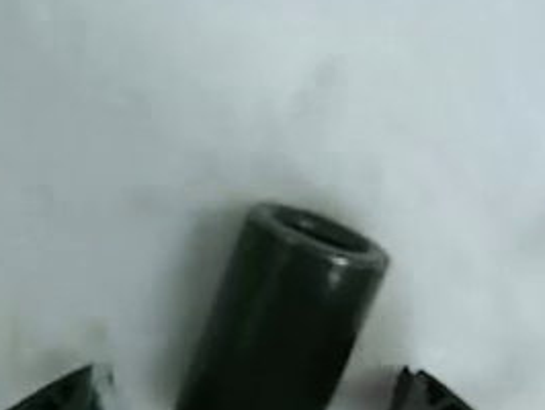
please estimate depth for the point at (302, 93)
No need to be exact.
12 cm.
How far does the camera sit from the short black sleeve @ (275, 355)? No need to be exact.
11 cm.
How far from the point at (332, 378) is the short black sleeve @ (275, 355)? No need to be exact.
1 cm.
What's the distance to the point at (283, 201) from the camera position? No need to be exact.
12 cm.
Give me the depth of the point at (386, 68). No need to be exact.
12 cm.
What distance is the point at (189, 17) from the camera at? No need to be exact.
12 cm.
